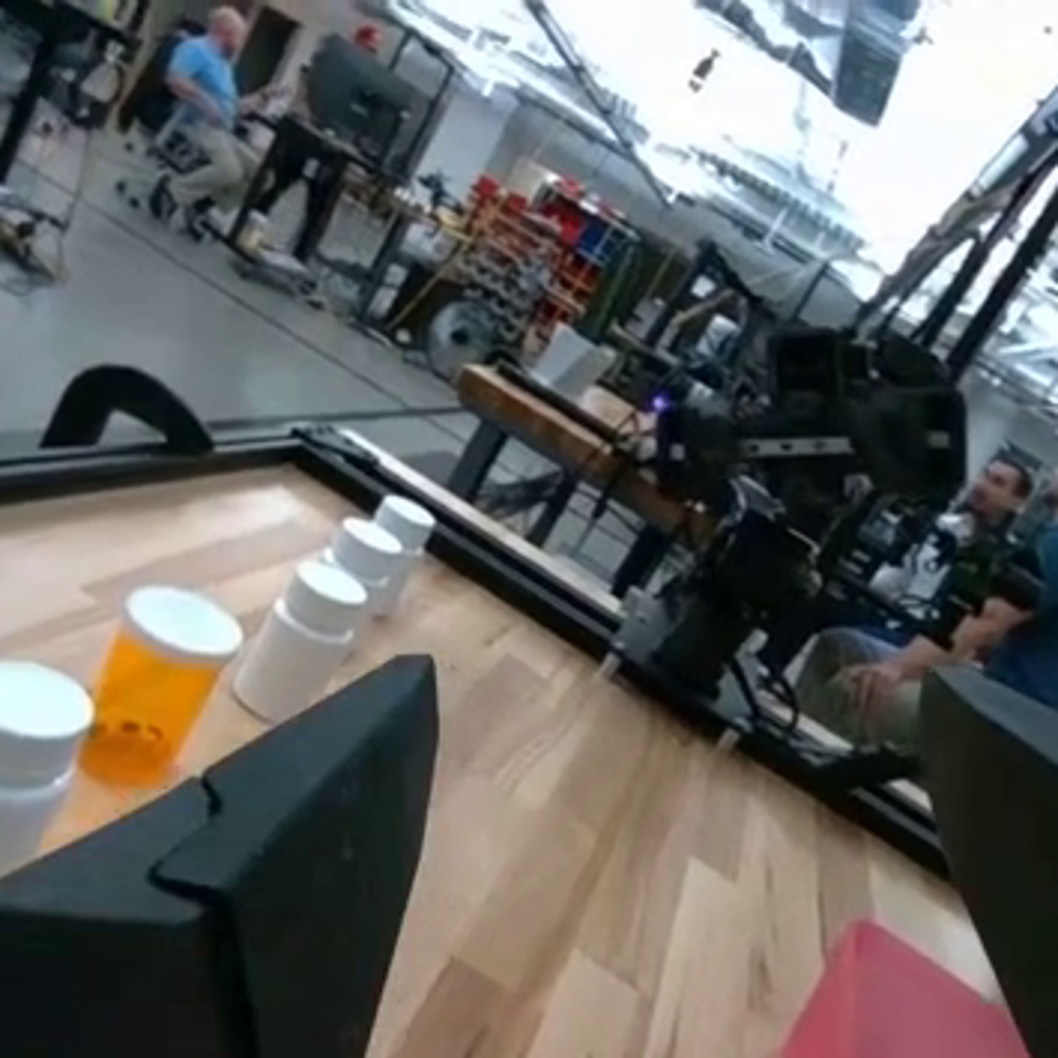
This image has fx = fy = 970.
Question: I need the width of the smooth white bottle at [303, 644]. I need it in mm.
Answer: 39 mm

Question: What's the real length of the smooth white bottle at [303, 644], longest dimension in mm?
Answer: 79 mm

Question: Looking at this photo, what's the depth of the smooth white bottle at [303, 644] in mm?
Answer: 449 mm

